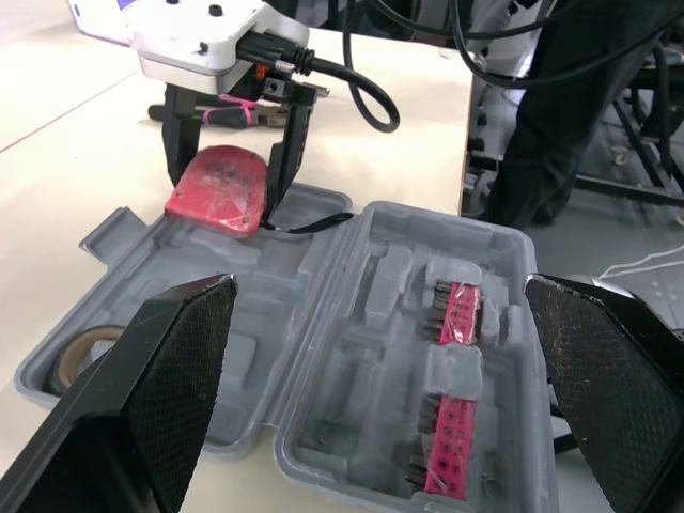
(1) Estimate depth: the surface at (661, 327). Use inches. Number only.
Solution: 2.6
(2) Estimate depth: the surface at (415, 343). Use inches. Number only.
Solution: 9.4
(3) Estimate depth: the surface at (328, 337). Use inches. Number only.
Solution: 9.1
